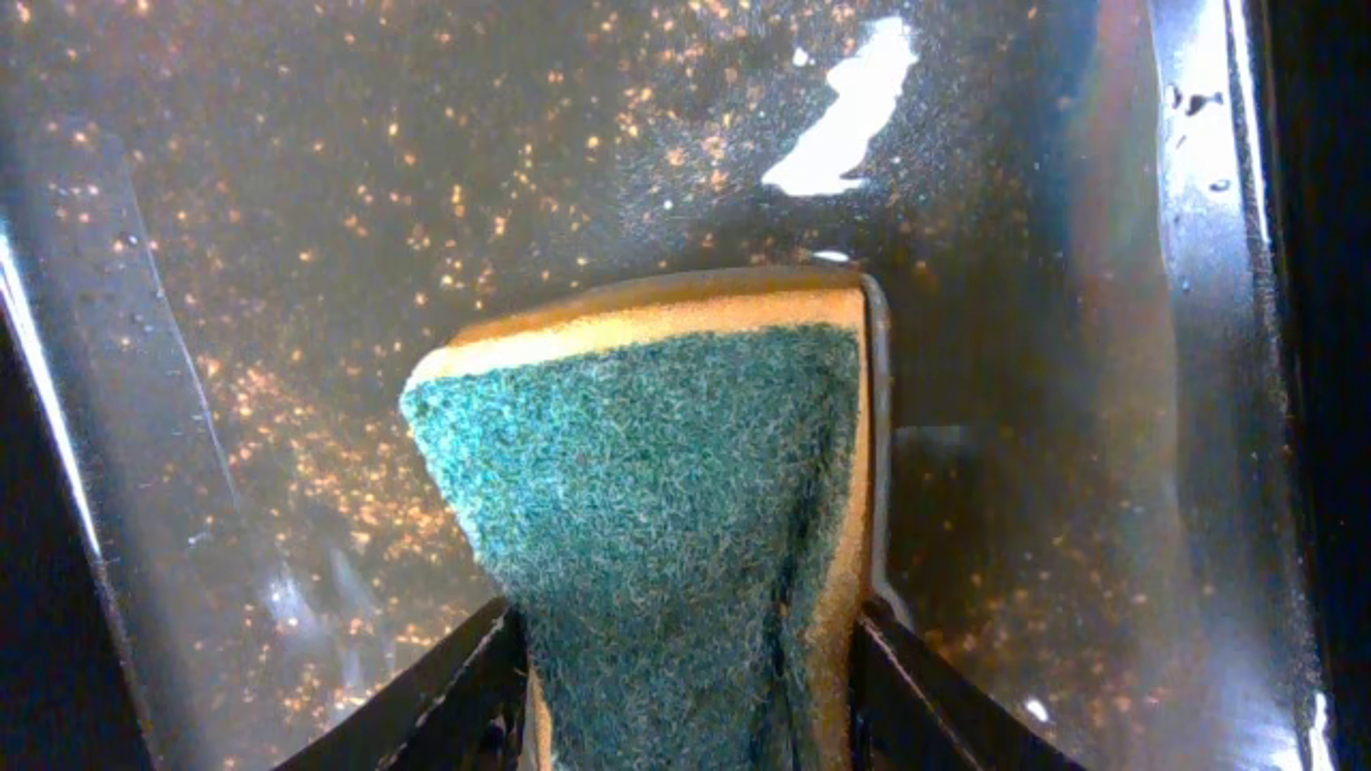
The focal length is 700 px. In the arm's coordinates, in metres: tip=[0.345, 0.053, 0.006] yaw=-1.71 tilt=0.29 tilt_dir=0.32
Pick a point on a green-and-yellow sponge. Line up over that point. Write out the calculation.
Green-and-yellow sponge: at (641, 472)
Where the gripper would land: (678, 637)
Error right in the picture ≈ -0.003 m
Error up in the picture ≈ 0.027 m
Picture right, in the arm's axes = (cos(yaw), sin(yaw)) = (cos(-1.71), sin(-1.71)) = (-0.139, -0.990)
Picture up, in the arm's axes = (-sin(yaw), cos(yaw)) = (0.990, -0.139)
Move = error right × picture right + error up × picture up = -0.003 × (-0.139, -0.990) + 0.027 × (0.990, -0.139) = (0.027, -0.001) m
Goal = tip + move = (0.345, 0.053) + (0.027, -0.001) = (0.372, 0.052) m
Distance to move = √(0.027² + (-0.001)²) = 0.027 m
Lined up before moving (within 0.02 m)? 0.027 ≥ 0.02, so no
